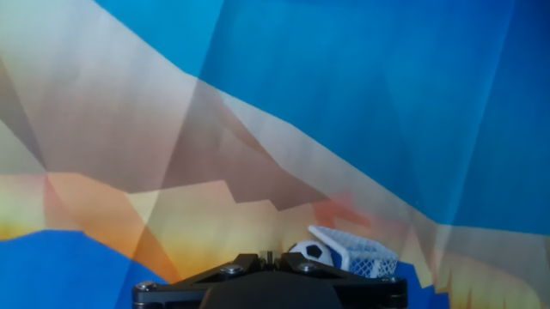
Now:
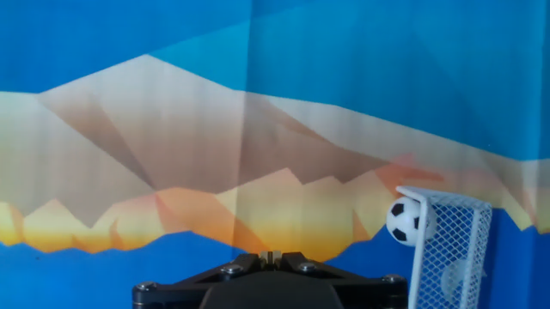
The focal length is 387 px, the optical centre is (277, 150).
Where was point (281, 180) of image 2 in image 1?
[213, 193]
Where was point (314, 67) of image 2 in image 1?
[280, 77]
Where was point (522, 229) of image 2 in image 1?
[423, 287]
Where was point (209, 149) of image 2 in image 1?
[134, 136]
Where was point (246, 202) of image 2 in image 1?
[164, 210]
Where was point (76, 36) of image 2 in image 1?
out of view
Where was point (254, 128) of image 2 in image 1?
[197, 125]
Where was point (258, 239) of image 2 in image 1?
[166, 256]
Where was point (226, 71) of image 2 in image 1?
[180, 49]
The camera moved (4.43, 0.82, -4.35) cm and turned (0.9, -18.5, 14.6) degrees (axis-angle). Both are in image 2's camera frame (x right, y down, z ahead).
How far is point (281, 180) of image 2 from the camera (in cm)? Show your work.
Same point in image 1: (213, 193)
Lens distortion: small
Corrected for the turn = (213, 193) rotated by (-0.9, 18.5, -14.6) degrees = (352, 198)
Shift in x = 352 - 281 = 71 px
Pixels from centre = 352 - 277 = 75 px
Depth = (focal length * move right - pixels from centre * move ahead) / shift = (387 * 4.43 - 75 * (-4.35)) / 71 = (1714.41 - (-326.25)) / 71 = 2040.66 / 71 = 28.7 cm
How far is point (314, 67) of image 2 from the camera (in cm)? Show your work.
Same point in image 1: (280, 77)
Lens distortion: small
Corrected for the turn = (280, 77) rotated by (-0.9, 18.5, -14.6) degrees = (389, 65)
Shift in x = 389 - 314 = 75 px
Pixels from centre = 389 - 277 = 112 px
Depth = (focal length * move right - pixels from centre * move ahead) / shift = (387 * 4.43 - 112 * (-4.35)) / 75 = (1714.41 - (-487.2)) / 75 = 2201.61 / 75 = 29.4 cm
